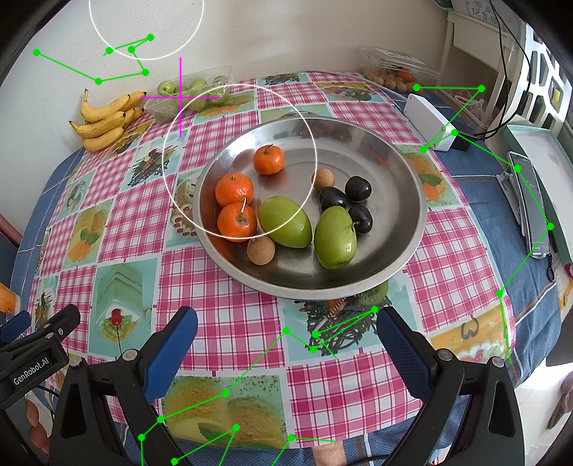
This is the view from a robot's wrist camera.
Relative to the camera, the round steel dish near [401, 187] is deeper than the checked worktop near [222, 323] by 3.0 cm.
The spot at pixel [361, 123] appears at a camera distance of 29.4 cm.
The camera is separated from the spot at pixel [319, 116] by 25.2 cm.
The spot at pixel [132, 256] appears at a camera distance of 22.1 cm.
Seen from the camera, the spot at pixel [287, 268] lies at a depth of 19.7 cm.
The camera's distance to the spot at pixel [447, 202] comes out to 21.5 cm.
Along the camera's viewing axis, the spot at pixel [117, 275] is 21.0 cm out.
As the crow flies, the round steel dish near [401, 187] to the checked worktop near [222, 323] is 22.7 cm.
